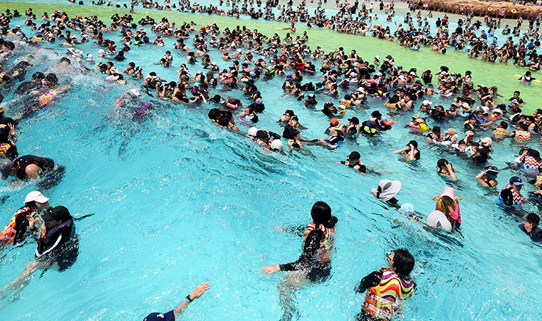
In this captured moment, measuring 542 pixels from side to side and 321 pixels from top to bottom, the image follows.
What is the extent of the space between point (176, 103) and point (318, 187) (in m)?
6.17

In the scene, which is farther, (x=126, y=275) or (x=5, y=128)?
(x=5, y=128)

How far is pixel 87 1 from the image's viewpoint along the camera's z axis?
44338mm

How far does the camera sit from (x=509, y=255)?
8183 millimetres

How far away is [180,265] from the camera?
5.83m

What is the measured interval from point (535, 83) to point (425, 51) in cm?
872

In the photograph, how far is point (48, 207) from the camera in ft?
18.2

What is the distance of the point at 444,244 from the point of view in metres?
7.18

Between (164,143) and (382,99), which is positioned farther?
(382,99)

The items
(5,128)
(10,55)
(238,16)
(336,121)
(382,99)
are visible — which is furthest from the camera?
(238,16)

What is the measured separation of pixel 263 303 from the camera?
5.39 metres

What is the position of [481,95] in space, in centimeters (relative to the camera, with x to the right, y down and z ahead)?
(811, -254, 1908)

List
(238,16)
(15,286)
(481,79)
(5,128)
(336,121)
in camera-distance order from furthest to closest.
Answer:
(238,16) → (481,79) → (336,121) → (5,128) → (15,286)

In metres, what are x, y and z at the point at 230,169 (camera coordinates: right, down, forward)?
(-0.70, 0.15, 7.69)

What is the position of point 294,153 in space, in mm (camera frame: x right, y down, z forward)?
(497, -153, 10491)

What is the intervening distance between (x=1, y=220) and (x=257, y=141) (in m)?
5.10

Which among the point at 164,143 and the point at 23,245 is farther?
the point at 164,143

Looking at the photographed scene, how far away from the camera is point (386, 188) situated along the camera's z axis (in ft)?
29.7

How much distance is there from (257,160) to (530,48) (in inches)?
1199

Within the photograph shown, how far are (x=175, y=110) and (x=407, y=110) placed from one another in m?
10.2

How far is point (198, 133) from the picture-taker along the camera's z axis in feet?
29.1

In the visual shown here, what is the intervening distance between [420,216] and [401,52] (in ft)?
80.1

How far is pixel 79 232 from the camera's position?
6353mm
